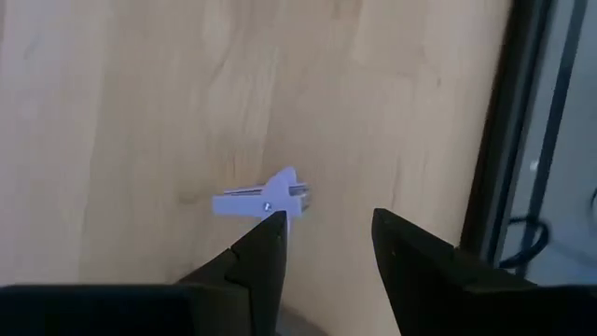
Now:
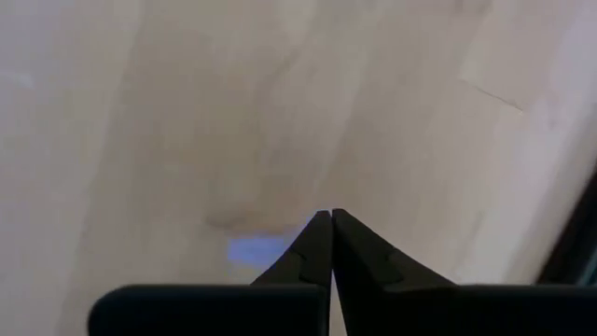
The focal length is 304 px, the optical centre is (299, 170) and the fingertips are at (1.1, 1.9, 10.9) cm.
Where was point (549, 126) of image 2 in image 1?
[436, 85]
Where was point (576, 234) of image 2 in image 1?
[484, 166]
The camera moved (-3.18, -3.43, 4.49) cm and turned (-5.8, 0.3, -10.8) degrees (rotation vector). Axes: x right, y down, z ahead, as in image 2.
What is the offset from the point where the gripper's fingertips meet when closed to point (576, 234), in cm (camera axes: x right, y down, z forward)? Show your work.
Same point in image 1: (484, 166)
Lens distortion: small
Corrected for the turn = (484, 166) rotated by (5.8, -0.3, 10.8) degrees = (482, 170)
Parallax in x = 482 − 576 = -94 px
Pixels from centre = 482 − 299 = 183 px
Depth = (focal length × move right − pixels from centre × move ahead) ÷ parallax = (304 × (-3.18) − 183 × 4.49) ÷ (-94) = (-966.72 − 821.67) ÷ (-94) = -1788.39 ÷ (-94) = 19.0 cm
Right of the camera ≈ 17.5 cm
Down from the camera ≈ 4.1 cm
From the fingertips = (right, down, depth) − fingertips = (17.5, 4.1, 19.0) − (1.1, 1.9, 10.9) = (16.4, 2.2, 8.1) cm
Would closing now pinch that exact spot? no
